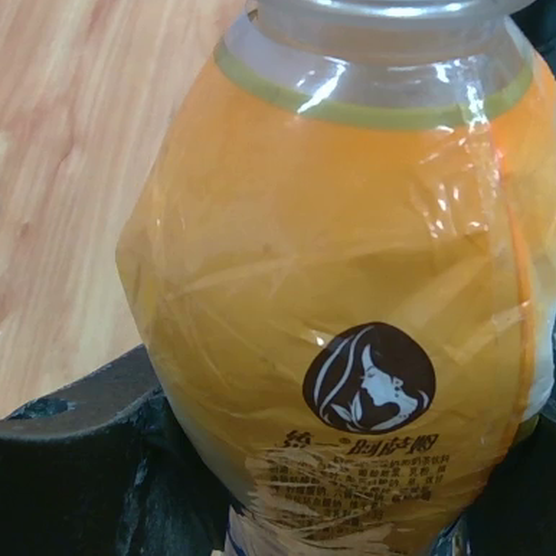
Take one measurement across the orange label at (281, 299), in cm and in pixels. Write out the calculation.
Actual size ≈ 4.6 cm
Opposite edges: (128, 295), (553, 308)
Size in pixels = sqrt((553 - 128)^2 + (308 - 295)^2) = 425 px
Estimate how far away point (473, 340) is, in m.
0.060
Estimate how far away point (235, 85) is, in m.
0.063
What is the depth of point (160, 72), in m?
0.430
